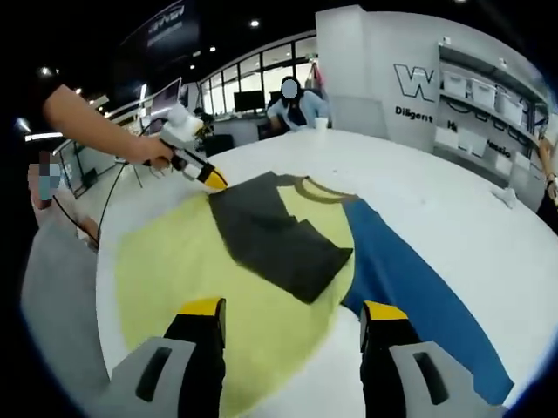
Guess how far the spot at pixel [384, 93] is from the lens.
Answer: 69.7 inches
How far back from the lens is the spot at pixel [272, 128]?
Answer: 80.0 inches
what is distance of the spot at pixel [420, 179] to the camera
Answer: 16.4 inches
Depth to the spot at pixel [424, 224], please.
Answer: 10.5 inches
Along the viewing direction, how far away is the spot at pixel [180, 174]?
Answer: 21.0 inches
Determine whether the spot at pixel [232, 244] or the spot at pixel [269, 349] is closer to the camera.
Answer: the spot at pixel [269, 349]
